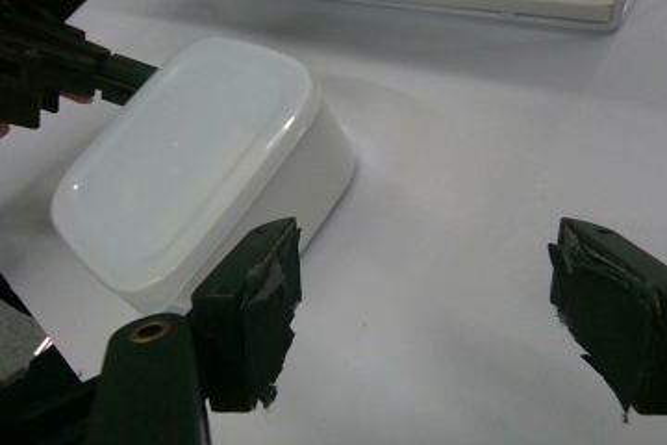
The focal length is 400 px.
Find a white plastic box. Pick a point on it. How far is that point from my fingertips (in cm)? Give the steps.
Where the fingertips would meet: pixel (424, 245), depth ≈ 11.2 cm
White plastic box: pixel (221, 156), depth ≈ 16.9 cm
Forward = object depth - fingertip depth = 16.9 - 11.2 = 5.7 cm
Right of the fingertips ≈ -8.1 cm
Down from the fingertips ≈ -3.4 cm
Total distance = sqrt(forward^2 + right^2 + down^2) = sqrt(5.7^2 + (-8.1)^2 + (-3.4)^2) = 10.5 cm
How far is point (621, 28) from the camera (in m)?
0.208
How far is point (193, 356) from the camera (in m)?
0.062
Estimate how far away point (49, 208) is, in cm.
30.6
